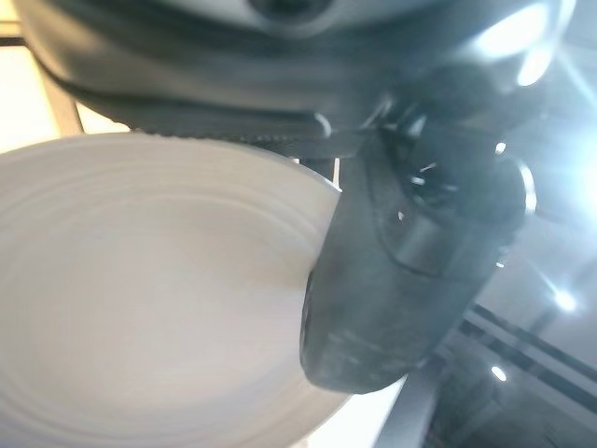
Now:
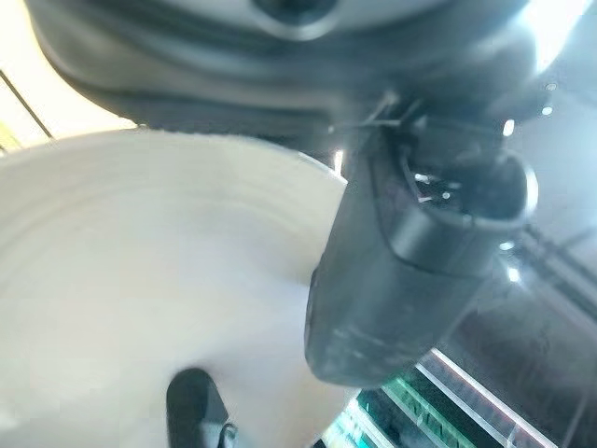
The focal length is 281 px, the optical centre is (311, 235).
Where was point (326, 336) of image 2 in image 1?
moved
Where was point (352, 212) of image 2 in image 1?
moved
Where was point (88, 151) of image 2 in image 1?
moved
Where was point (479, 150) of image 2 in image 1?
moved
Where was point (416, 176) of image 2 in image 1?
moved
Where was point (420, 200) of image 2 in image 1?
moved
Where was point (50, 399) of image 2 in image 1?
out of view
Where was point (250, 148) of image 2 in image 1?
moved
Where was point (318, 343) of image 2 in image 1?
moved
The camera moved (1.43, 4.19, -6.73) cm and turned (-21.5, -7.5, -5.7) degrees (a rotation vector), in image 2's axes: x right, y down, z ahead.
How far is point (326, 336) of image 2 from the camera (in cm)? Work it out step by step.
Same point in image 1: it moved, so can't triangulate
Depth ≈ 8.7 cm
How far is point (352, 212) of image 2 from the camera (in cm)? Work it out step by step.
Same point in image 1: it moved, so can't triangulate
Depth ≈ 6.7 cm
